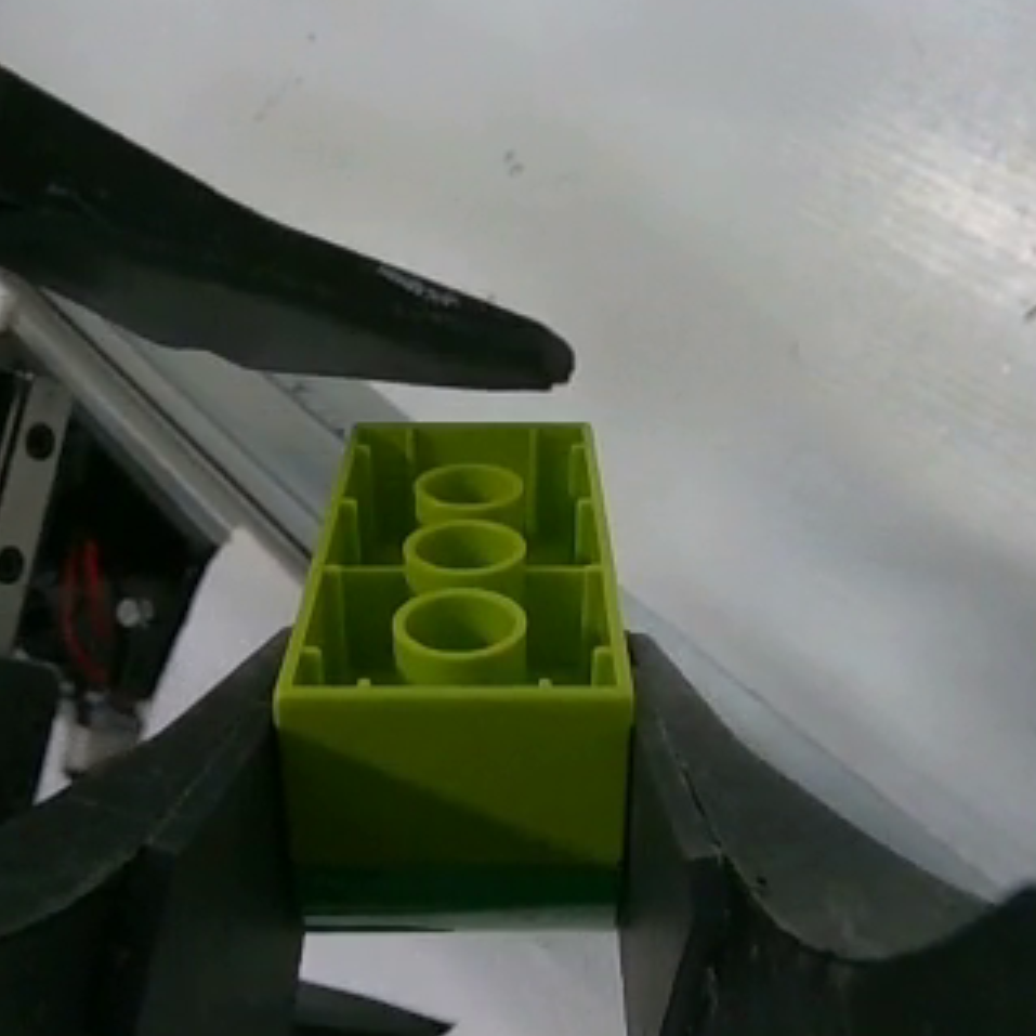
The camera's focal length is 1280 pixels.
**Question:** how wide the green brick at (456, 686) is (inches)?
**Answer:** 1.3

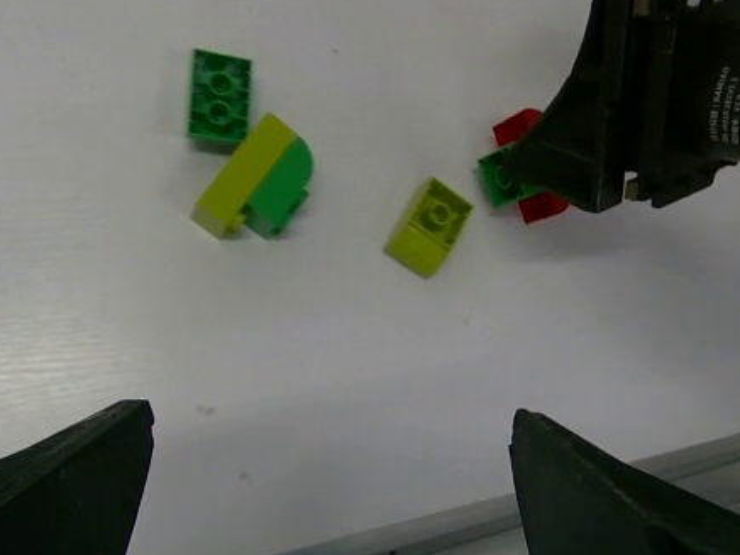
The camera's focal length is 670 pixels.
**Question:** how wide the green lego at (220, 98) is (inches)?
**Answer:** 1.2

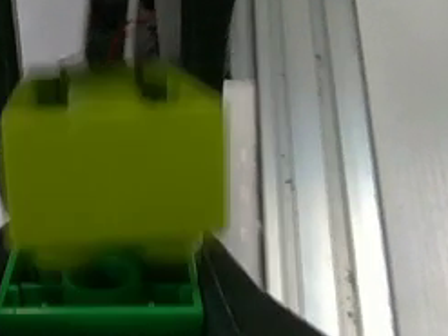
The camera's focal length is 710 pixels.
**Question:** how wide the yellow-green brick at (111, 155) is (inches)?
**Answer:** 1.2

